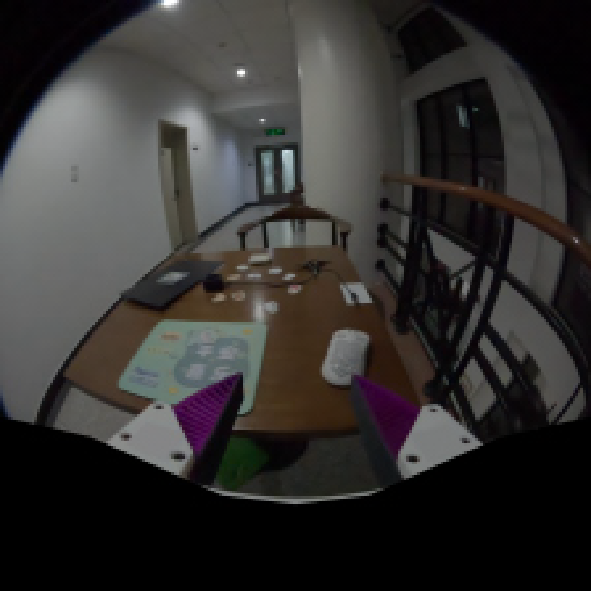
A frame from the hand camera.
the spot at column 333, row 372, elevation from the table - 2.0 cm.
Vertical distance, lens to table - 27.9 cm.
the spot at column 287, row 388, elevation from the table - 0.0 cm.
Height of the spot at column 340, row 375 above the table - 2.0 cm.
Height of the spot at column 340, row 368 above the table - 2.5 cm.
